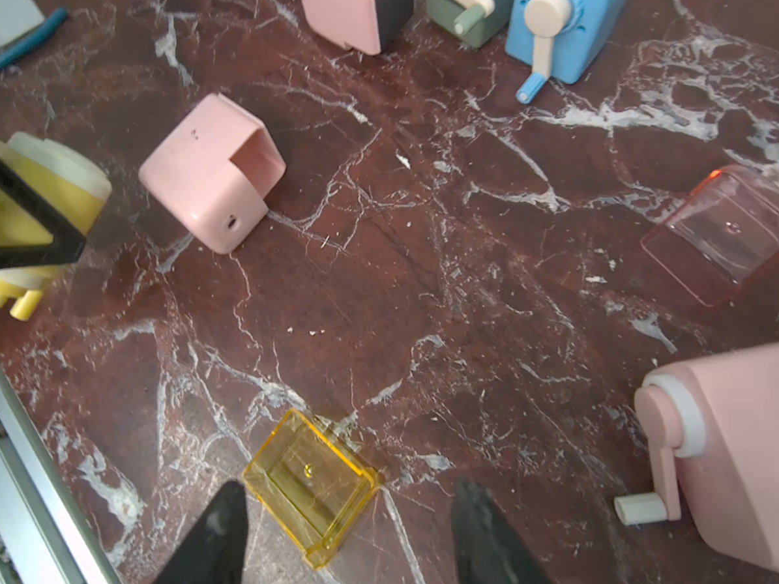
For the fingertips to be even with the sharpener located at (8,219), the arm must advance 15.3 centimeters.
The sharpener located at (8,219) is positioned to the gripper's left.
